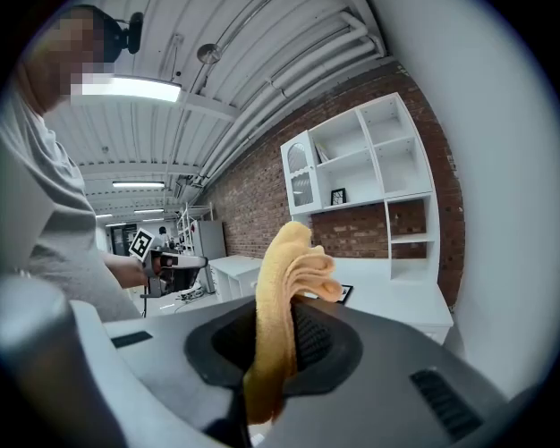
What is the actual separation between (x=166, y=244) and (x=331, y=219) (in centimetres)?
121.1

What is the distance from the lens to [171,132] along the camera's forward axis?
1615 mm

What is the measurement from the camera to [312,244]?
136.8 centimetres

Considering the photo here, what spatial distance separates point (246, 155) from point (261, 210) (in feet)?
3.396

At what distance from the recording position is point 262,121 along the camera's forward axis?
1.557 m

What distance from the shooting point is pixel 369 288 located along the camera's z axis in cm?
63.9

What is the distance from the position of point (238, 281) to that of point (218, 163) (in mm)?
2097

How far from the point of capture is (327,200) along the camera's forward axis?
3.364 ft

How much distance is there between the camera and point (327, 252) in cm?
125.9

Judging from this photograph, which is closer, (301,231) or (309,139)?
(301,231)

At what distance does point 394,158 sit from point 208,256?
2.932 meters

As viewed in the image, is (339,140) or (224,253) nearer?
(339,140)

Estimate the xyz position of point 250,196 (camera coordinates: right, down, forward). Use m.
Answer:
(-0.449, -0.430, 2.043)

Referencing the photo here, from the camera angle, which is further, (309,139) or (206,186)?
(206,186)

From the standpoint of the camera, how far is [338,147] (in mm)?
1001

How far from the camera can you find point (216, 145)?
7.526ft

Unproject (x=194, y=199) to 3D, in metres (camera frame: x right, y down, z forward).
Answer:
(-2.922, -0.837, 4.143)

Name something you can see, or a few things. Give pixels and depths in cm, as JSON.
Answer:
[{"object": "tall cloth", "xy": [285, 279], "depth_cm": 9.6}]
